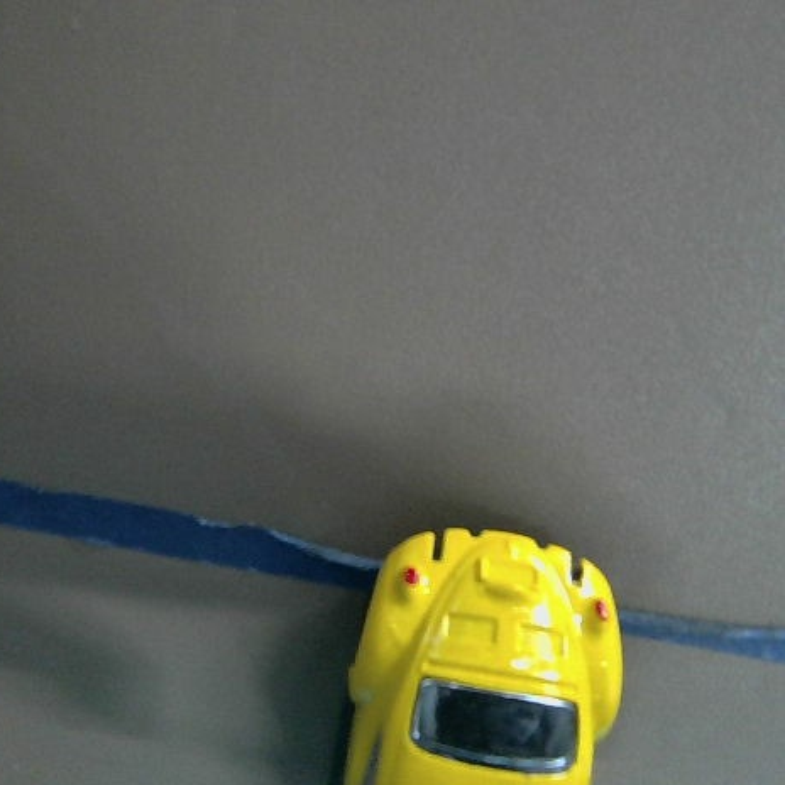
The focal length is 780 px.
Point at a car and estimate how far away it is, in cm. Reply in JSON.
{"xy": [486, 675], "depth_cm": 12.3}
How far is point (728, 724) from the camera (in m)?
0.16
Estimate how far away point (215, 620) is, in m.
0.16
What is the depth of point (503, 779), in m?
0.12
